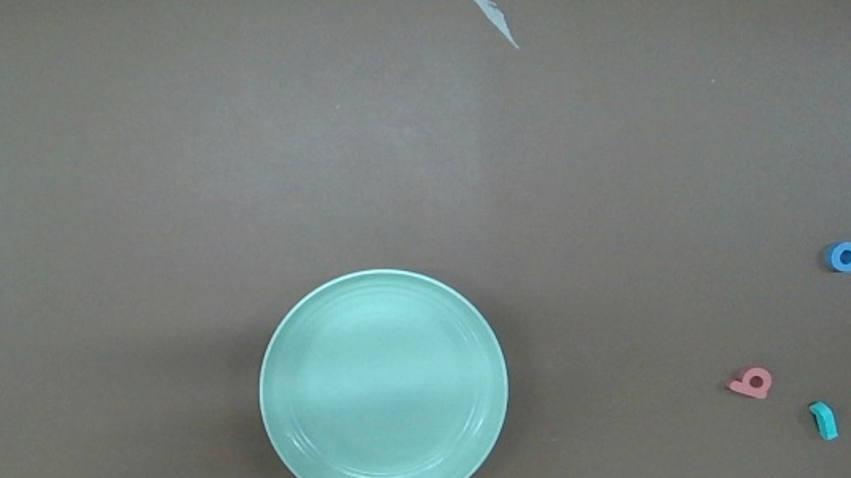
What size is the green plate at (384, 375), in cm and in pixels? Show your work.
Real size ≈ 19.5 cm
Edge pixels: (297, 476), (470, 303)
Apparent size = √((470 - 297)² + (476 - 303)²) = 245 px
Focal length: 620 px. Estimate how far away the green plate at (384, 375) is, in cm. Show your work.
Depth = focal length × real size / apparent size = 620 × 19.5 / 245 = 49.3 cm
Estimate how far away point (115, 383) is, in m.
0.515
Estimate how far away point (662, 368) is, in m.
0.512
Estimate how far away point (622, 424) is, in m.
0.517
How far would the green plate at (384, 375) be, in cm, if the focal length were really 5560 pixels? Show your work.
Depth = focal length × real size / apparent size = 5560 × 19.5 / 245 = 442.5 cm
